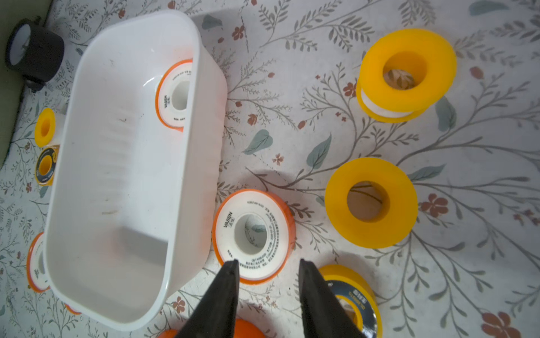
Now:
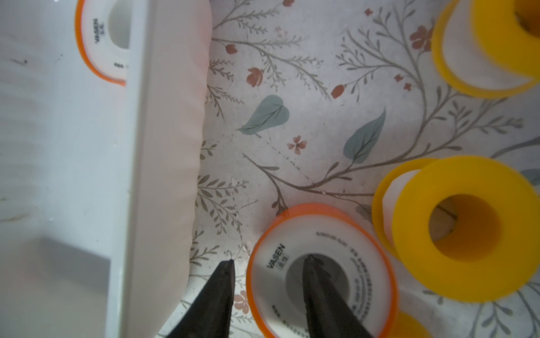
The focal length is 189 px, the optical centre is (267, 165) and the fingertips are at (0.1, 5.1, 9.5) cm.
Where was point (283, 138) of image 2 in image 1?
[269, 156]
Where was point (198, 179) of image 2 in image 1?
[217, 185]
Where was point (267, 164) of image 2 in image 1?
[260, 172]
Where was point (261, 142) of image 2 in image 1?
[256, 159]
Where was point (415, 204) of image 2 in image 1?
[337, 188]
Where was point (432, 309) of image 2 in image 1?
[372, 269]
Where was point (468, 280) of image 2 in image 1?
[372, 234]
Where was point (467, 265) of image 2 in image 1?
[371, 224]
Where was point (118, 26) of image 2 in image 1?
[177, 98]
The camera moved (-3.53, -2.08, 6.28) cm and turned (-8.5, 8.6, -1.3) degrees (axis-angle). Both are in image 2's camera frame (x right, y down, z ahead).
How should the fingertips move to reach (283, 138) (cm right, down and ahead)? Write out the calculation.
Match in image 1: (269, 156)
Lens distortion: small
With the camera's turn undone = (269, 156) rotated by (8.5, -8.6, 1.3) degrees = (241, 127)
Parallax in x = 241 - 283 = -42 px
Pixels from centre = 241 - 267 = -26 px
Depth = (focal length · move right - pixels from centre · move ahead) / parallax = (189 · (-3.53) - (-26) · 6.28) / (-42) = (-667.17 - (-163.28)) / (-42) = -503.89 / (-42) = 12.0 cm
Right of the camera = (x - centre x) · depth / focal length = (283 - 267) · 12.0 / 189 = 1.0 cm
Down from the camera = (y - centre y) · depth / focal length = (138 - 165) · 12.0 / 189 = -1.7 cm
Offset = (right, down, depth) - fingertips = (1.0, -1.7, 12.0) - (0.1, 5.1, 9.5) = (0.9, -6.8, 2.5) cm
Between the fingers? no
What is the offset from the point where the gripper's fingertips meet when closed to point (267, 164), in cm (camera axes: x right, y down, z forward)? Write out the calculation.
Match in image 1: (260, 172)
Lens distortion: small
With the camera's turn undone = (260, 172) rotated by (8.5, -8.6, 1.3) degrees = (231, 143)
Parallax in x = 231 - 267 = -36 px
Pixels from centre = 231 - 267 = -36 px
Depth = (focal length · move right - pixels from centre · move ahead) / parallax = (189 · (-3.53) - (-36) · 6.28) / (-36) = (-667.17 - (-226.08)) / (-36) = -441.09 / (-36) = 12.3 cm
Right of the camera = (x - centre x) · depth / focal length = (267 - 267) · 12.3 / 189 = 0.0 cm
Down from the camera = (y - centre y) · depth / focal length = (164 - 165) · 12.3 / 189 = -0.1 cm
Offset = (right, down, depth) - fingertips = (0.0, -0.1, 12.3) - (0.1, 5.1, 9.5) = (-0.1, -5.2, 2.8) cm
Between the fingers? no
